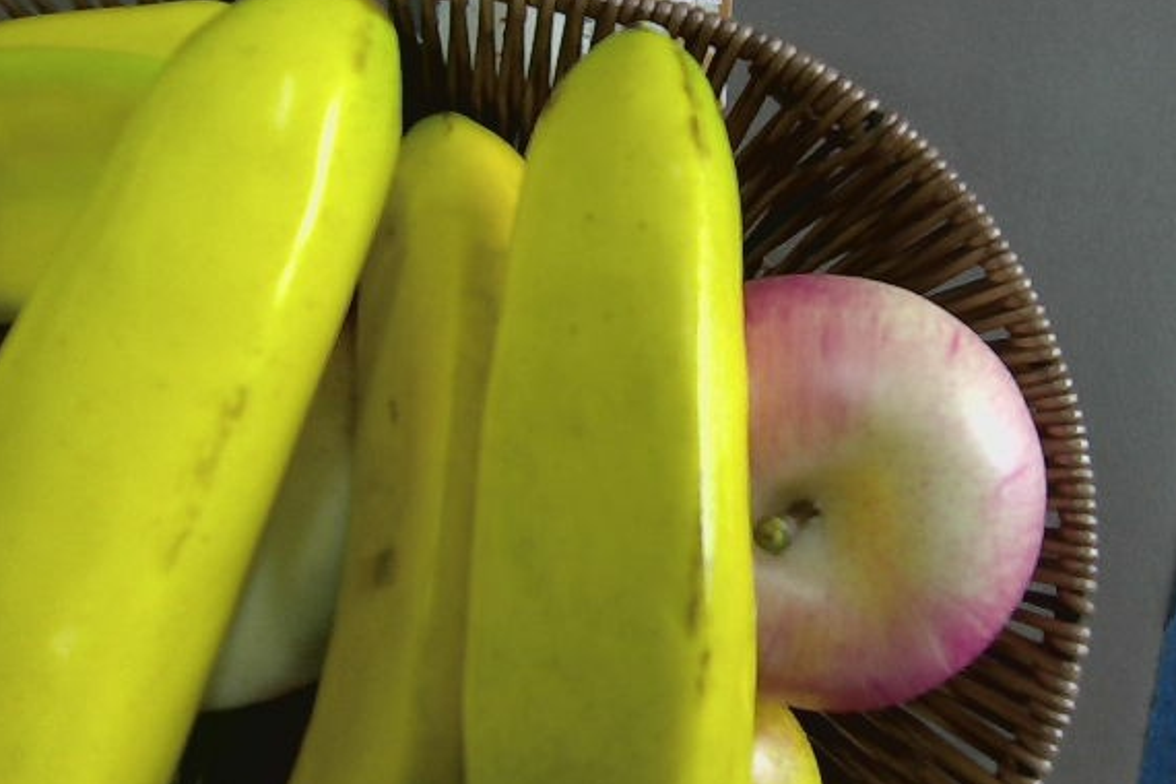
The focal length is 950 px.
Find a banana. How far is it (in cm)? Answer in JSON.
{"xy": [650, 514], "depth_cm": 12.4}
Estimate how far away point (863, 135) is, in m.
0.199
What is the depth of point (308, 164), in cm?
14.0
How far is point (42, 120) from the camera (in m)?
0.171
